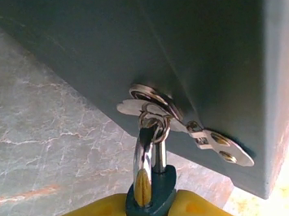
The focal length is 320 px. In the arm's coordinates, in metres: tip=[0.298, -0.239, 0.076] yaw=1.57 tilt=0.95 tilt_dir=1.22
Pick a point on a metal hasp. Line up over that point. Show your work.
Metal hasp: at (212, 140)
Going straight down, the gripper lands at: (13, 116)
Offset right in the image ≈ 0.016 m
Offset up in the image ≈ 0.024 m (measured parallel to the ground, though from here the point appears below the landing spot)
Image right, in the arm's axes = (cos(yaw), sin(yaw)) = (cos(1.57), sin(1.57)) = (0.001, 1.000)
Image up, in the arm's axes = (-sin(yaw), cos(yaw)) = (-1.000, 0.001)
Move = offset right × image right + offset up × image up = 0.016 × (0.001, 1.000) + 0.024 × (-1.000, 0.001) = (-0.024, 0.016) m
Target = tip + move = (0.298, -0.239) + (-0.024, 0.016) = (0.274, -0.223) m
Length of the move = √((-0.024)² + 0.016²) = 0.029 m
Already lined up (within 0.02 m)? 0.029 ≥ 0.02, so no
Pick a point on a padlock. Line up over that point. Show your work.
Padlock: at (161, 182)
Going straight down, the gripper lands at: (13, 116)
Offset right in the image ≈ 0.003 m
Offset up in the image ≈ 0.014 m (measured parallel to the ground, though from here the point appears below the landing spot)
Image right, in the arm's axes = (cos(yaw), sin(yaw)) = (cos(1.57), sin(1.57)) = (0.001, 1.000)
Image up, in the arm's axes = (-sin(yaw), cos(yaw)) = (-1.000, 0.001)
Move = offset right × image right + offset up × image up = 0.003 × (0.001, 1.000) + 0.014 × (-1.000, 0.001) = (-0.014, 0.003) m
Target = tip + move = (0.298, -0.239) + (-0.014, 0.003) = (0.284, -0.236) m
Length of the move = √((-0.014)² + 0.003²) = 0.014 m
Already lined up (within 0.02 m)? 0.014 < 0.02, so yes
